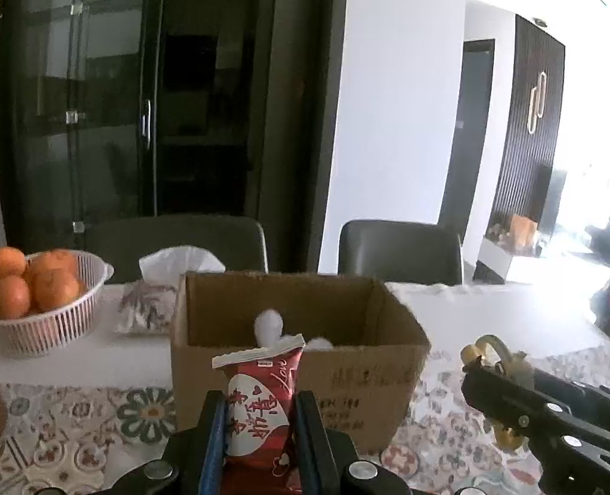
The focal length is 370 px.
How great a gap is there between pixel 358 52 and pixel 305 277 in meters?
1.294

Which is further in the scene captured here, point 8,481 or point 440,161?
point 440,161

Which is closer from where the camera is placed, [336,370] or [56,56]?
[336,370]

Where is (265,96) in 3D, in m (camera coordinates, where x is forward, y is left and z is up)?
(1.588, 0.161, 0.705)

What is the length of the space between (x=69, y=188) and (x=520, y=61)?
10.437 feet

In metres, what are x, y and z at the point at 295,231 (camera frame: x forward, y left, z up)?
(1.837, 0.047, 0.081)

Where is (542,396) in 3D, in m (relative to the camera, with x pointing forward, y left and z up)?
(0.116, -0.098, -0.054)

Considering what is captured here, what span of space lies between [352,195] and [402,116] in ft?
1.410

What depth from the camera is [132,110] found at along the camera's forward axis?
1.333 meters

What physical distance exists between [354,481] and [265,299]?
358 millimetres

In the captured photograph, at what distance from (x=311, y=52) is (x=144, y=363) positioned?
1555 millimetres

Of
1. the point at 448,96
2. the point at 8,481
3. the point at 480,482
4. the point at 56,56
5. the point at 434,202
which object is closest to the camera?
the point at 8,481

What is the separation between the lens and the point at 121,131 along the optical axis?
1.353 m

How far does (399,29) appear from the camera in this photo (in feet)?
4.480

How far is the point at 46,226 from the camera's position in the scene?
139.4 cm

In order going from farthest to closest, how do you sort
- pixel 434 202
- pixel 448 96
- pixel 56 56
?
pixel 434 202 → pixel 448 96 → pixel 56 56

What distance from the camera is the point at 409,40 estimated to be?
139.2cm

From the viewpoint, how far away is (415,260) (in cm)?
88.0

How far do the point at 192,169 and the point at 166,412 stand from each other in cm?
139.6

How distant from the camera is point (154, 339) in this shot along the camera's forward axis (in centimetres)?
50.3

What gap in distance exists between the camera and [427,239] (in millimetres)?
904

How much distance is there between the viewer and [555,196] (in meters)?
2.793

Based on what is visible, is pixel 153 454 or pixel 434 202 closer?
pixel 153 454
